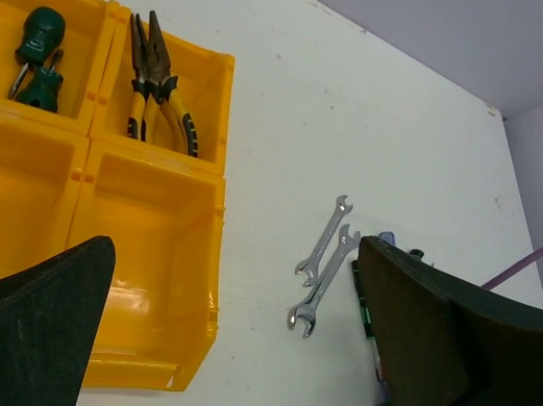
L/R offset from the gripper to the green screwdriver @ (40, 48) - left 18.4 cm
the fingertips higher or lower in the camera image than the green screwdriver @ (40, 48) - lower
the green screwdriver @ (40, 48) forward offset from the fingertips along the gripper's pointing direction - 25.4 cm
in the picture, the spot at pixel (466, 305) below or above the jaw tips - below
